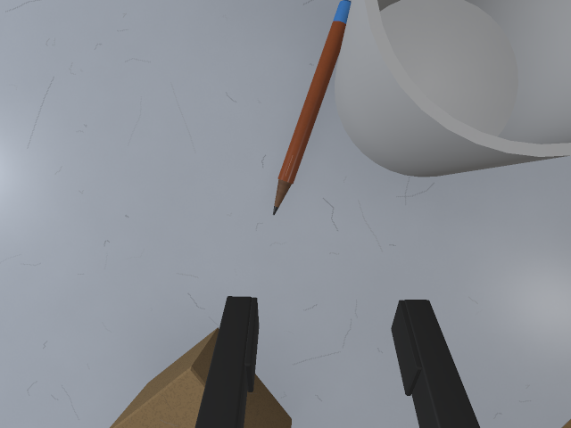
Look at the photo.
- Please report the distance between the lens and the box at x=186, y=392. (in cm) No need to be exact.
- 15 centimeters, roughly.
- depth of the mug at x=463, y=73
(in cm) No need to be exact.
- Around 18 centimeters.
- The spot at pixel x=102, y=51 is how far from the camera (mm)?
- Maybe 197 millimeters.
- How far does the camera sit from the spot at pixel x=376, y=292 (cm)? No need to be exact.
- It's 20 centimeters away.
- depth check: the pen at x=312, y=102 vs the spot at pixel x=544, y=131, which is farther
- Probably the pen at x=312, y=102.
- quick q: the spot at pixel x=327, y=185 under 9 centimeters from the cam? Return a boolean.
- false
